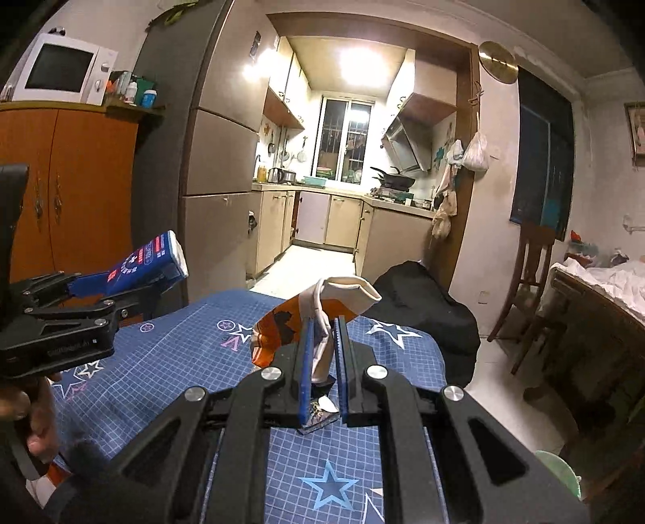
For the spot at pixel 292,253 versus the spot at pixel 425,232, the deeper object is the spot at pixel 292,253.
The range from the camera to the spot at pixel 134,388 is 0.28 metres.
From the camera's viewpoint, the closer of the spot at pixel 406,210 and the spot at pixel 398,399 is the spot at pixel 398,399.
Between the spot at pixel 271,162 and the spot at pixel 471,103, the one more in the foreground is the spot at pixel 471,103.
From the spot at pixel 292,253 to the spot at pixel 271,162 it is 1.36 metres.
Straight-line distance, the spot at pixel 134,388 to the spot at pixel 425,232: 1.79 metres.
